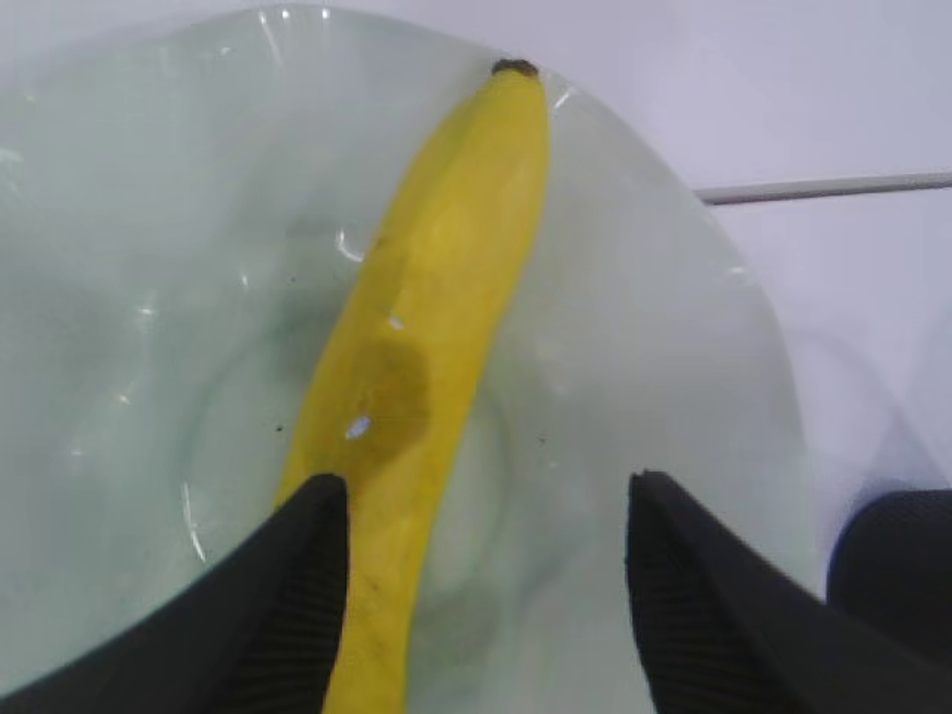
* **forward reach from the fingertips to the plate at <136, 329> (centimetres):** 7
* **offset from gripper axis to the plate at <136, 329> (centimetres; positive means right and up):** (-9, +1)
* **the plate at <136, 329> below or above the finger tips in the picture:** above
